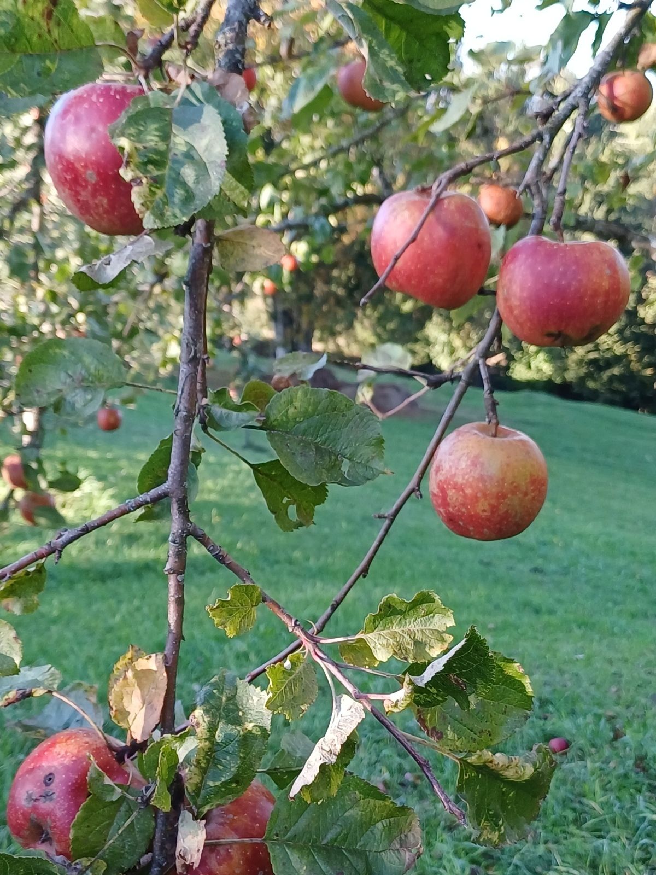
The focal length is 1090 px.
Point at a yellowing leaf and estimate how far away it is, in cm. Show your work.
Location: (138, 692)
Edges: (135, 739), (138, 647)
Span in pixels = sqrt((138 - 135)^2 + (739 - 647)^2) = 92 px
True span: about 4.2 cm
Depth = focal length * true span / span in pixels = 1090 * 4.2 / 92 = 49.8 cm
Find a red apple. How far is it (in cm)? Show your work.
Location: (92, 156)
Edges: (83, 86), (104, 233)
Span in pixels = sqrt((104 - 83)^2 + (233 - 86)^2) = 148 px
True span: about 7.9 cm
Depth = focal length * true span / span in pixels = 1090 * 7.9 / 148 = 58.2 cm
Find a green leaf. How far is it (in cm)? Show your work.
Location: (226, 740)
Edges: (201, 816), (240, 681)
Span in pixels = sqrt((240 - 201)^2 + (816 - 681)^2) = 141 px
True span: about 6.0 cm
Depth = focal length * true span / span in pixels = 1090 * 6.0 / 141 = 46.4 cm
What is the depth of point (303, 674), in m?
0.48
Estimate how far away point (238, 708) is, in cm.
47.2
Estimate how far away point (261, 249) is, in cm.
59.3
